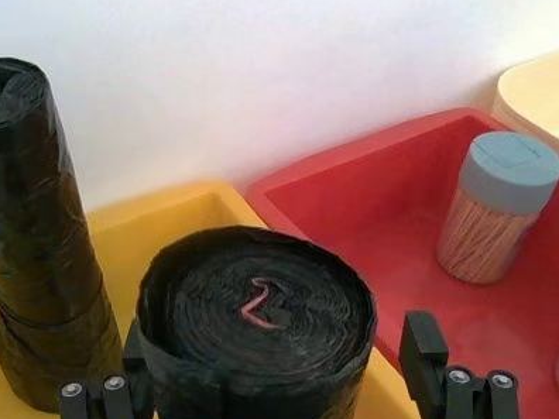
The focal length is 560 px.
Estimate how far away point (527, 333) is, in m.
0.33
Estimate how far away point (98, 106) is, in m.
0.24
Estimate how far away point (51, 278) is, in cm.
21.7
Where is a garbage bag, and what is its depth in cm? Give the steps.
Position in the image: (256, 320)
Opposite edges: (143, 353), (375, 325)
Size in pixels = sqrt((375 - 143)^2 + (353 - 325)^2) = 234 px
True size: about 5.1 cm
Distance = focal length * true size / size in pixels = 560 * 5.1 / 234 = 12.2 cm
